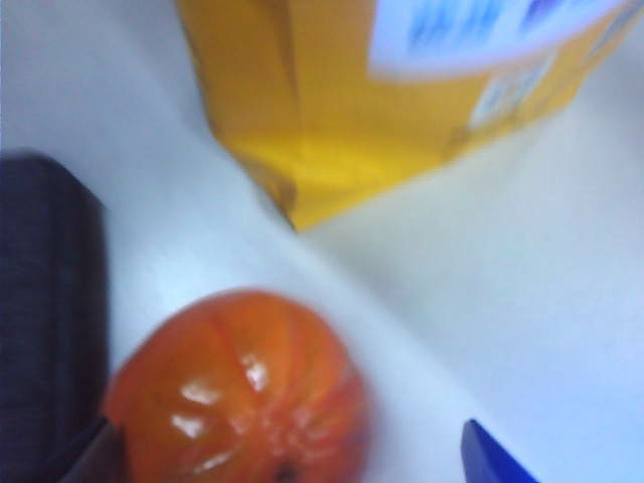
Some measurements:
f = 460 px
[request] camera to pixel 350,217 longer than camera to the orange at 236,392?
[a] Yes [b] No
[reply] a
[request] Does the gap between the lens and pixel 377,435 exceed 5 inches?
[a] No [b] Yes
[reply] b
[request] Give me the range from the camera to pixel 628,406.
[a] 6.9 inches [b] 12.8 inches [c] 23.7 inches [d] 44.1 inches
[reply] a
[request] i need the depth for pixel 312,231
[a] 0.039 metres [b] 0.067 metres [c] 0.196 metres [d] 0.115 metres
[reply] c
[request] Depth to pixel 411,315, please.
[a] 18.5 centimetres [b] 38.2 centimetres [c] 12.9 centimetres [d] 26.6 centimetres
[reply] a
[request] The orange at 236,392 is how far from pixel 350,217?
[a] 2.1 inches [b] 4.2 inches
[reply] b
